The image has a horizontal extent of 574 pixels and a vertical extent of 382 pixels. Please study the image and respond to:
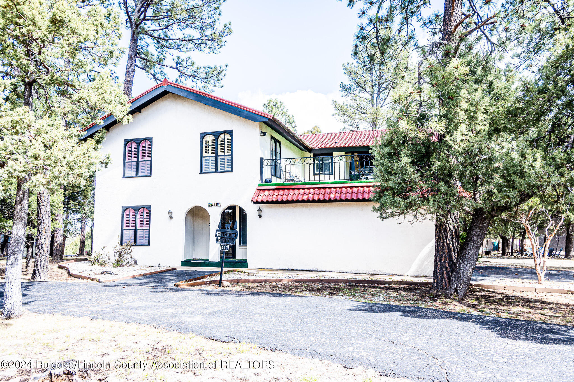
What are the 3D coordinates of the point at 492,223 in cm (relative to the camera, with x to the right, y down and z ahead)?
(760, 121, 1321)

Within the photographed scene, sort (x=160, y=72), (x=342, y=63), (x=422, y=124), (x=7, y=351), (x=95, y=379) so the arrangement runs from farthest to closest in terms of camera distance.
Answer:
1. (x=342, y=63)
2. (x=160, y=72)
3. (x=422, y=124)
4. (x=7, y=351)
5. (x=95, y=379)

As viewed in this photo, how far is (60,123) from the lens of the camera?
21.1 ft

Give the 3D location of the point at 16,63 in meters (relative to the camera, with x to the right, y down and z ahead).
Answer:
(-4.79, -2.26, 6.30)

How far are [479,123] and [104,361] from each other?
26.2 ft

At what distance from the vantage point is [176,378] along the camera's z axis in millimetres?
3938

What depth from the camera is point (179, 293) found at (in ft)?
29.9

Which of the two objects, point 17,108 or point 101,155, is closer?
point 17,108

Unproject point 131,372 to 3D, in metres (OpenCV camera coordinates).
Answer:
(-1.78, 2.08, 4.08)

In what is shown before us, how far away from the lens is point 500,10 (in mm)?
8875

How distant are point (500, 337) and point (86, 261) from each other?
17617 millimetres

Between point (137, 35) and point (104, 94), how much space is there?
18029mm

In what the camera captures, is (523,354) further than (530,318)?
No

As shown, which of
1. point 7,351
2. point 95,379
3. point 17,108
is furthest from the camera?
point 17,108

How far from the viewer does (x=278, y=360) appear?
4484mm

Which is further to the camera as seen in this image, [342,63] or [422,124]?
[342,63]

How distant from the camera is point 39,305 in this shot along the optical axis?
25.1 feet

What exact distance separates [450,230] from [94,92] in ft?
28.4

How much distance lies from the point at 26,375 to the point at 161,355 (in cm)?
142

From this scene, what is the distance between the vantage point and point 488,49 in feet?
30.2

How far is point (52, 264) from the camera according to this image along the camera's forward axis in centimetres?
1711

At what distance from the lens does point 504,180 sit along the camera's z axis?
7266 mm

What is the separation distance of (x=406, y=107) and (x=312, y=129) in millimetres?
33603
